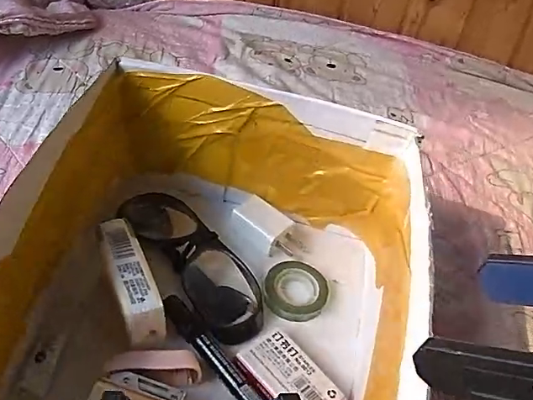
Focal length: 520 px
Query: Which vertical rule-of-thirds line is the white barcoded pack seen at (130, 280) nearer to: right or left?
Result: left
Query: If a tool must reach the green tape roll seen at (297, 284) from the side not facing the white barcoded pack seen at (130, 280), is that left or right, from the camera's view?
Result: right
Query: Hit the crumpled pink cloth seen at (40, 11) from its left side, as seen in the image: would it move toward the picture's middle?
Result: yes
